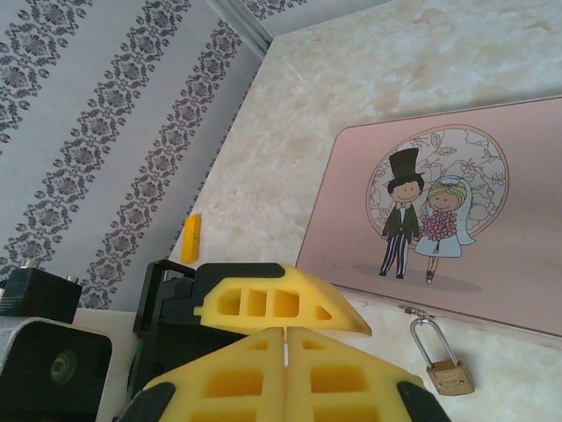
- Need to know if the point at (181, 394) is further from the camera than the padlock near (450, 374). Yes or no?
- no
- Could you tell me how far apart the padlock near (450, 374) and the point at (408, 54) really are? No need to be exact.
- about 42 centimeters
- Next: the point at (299, 388) or the point at (269, 236), which is closer to the camera?
- the point at (299, 388)
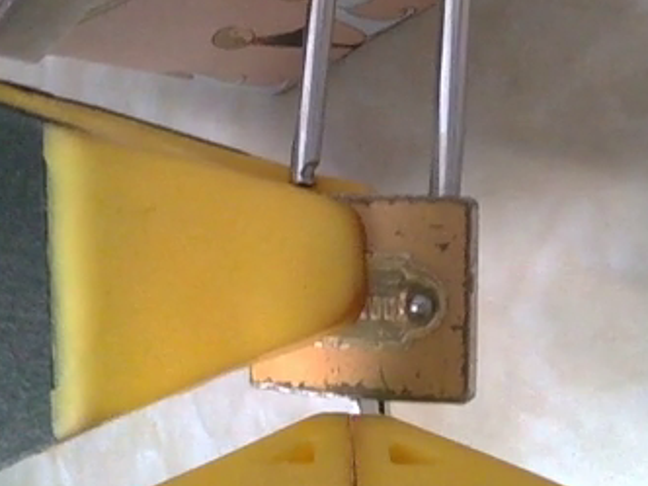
- Could you tell me how far apart the point at (47, 410) and the point at (570, 223) really are? No need to be exact.
- about 10 centimeters
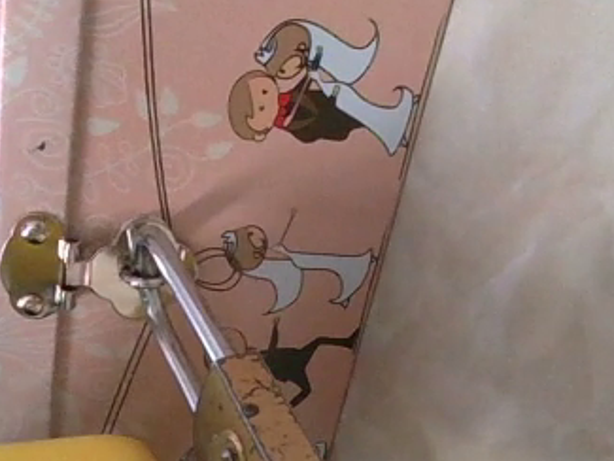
- Could you tell me how far apart the point at (560, 57) and the padlock near (257, 454) really are? No need to be exact.
- about 8 centimeters
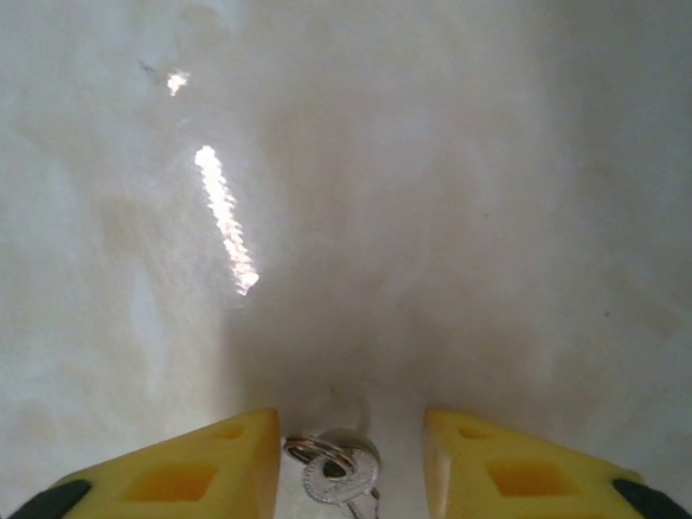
- Could you tell me how far apart the key near (345, 484) and the point at (13, 47) really are? No need to be exact.
- about 11 centimeters
